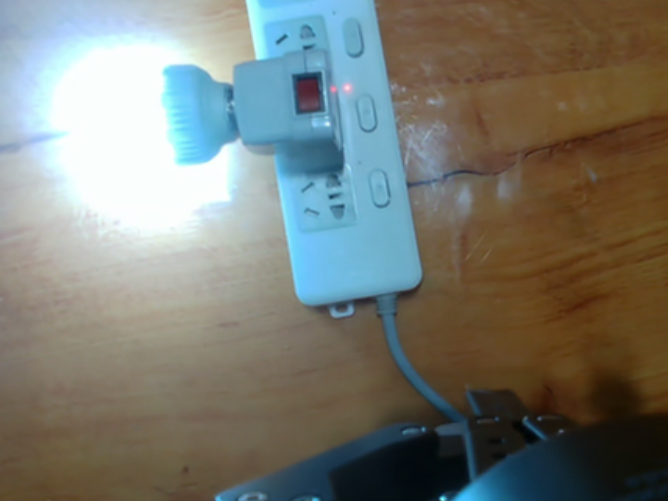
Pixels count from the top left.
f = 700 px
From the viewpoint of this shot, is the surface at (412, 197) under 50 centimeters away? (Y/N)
Y
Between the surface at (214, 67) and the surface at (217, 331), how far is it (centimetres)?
about 15.8 centimeters
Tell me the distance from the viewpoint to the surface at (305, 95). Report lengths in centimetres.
about 32.7 centimeters
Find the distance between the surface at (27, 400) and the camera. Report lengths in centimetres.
about 42.9 centimeters
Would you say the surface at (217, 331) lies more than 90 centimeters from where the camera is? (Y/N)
N
